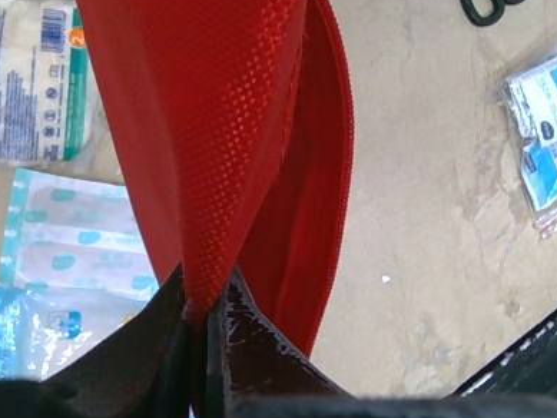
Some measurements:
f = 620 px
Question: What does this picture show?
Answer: A dark gripper holds a red fabric item with a zipper edge above a worn beige surface, with plastic-wrapped packets lying on both sides.

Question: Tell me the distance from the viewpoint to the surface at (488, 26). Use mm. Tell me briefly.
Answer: Looks like 426 mm.

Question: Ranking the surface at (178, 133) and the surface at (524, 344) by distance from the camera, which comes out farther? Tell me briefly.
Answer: It would be the surface at (524, 344).

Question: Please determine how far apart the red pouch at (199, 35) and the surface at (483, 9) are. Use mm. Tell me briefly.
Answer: Approximately 375 mm.

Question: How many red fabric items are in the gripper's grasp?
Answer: Just one

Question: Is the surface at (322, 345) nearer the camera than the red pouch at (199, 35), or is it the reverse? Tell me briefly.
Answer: That's the red pouch at (199, 35).

